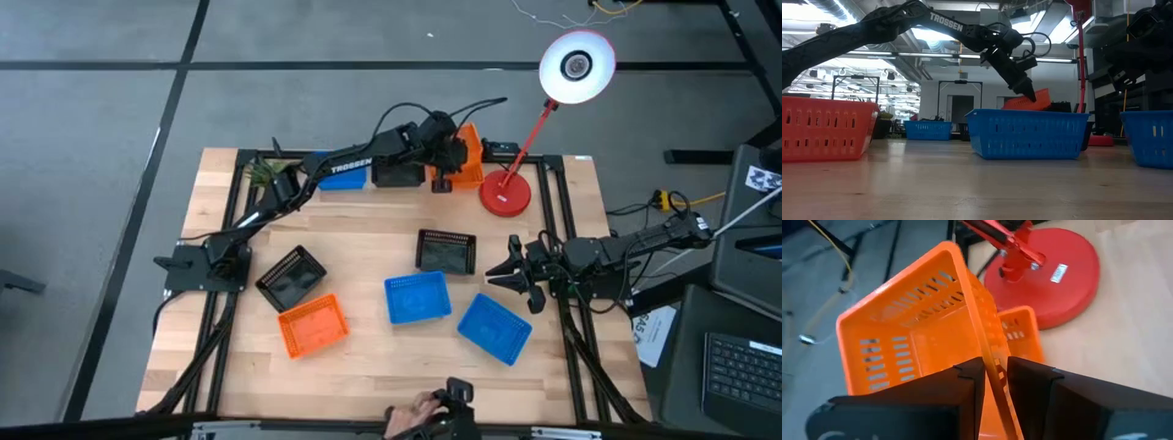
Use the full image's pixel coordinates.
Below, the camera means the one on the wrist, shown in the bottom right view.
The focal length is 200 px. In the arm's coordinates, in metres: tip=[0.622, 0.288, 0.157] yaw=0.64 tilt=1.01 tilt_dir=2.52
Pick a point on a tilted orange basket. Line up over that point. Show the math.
Tilted orange basket: pixel (909, 336)
Going straight down, the gripper lands at: (997, 366)
Gap right in the image ≈ -0.090 m
Gap up in the image ≈ 0.053 m
Image right, in the arm's axes = (cos(yaw), sin(yaw)) = (cos(0.64), sin(0.64)) = (0.802, 0.597)
Image up, in the arm's axes = (-sin(yaw), cos(yaw)) = (-0.597, 0.802)
Move = gap right * image right + gap up * image up = -0.090 * (0.802, 0.597) + 0.053 * (-0.597, 0.802) = (-0.104, -0.011) m
Target = tip + move = (0.622, 0.288) + (-0.104, -0.011) = (0.518, 0.277) m
Distance to move = sqrt((-0.104)^2 + (-0.011)^2) = 0.105 m
Lined up already (within 0.02 m)? 0.105 >= 0.02, so no
